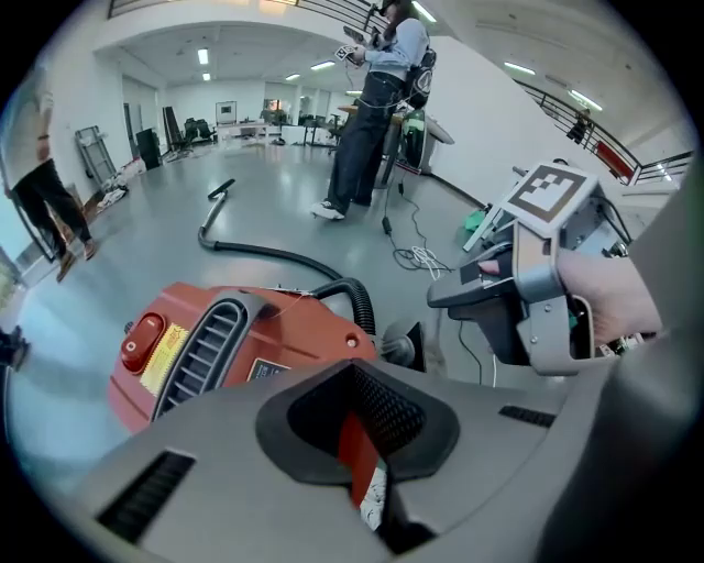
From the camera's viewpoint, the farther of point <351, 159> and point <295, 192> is point <295, 192>.
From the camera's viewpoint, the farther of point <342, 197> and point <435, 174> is point <435, 174>.
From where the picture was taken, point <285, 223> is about 0.92 meters away.
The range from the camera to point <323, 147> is 3.03 meters.
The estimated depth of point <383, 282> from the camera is 0.79 meters.
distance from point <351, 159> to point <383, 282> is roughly 0.71 meters
